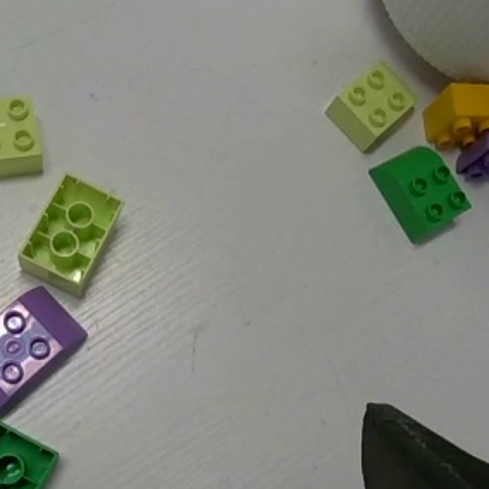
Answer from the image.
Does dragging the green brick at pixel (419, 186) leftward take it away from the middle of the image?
no

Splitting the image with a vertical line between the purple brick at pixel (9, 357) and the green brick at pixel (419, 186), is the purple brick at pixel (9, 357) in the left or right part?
left

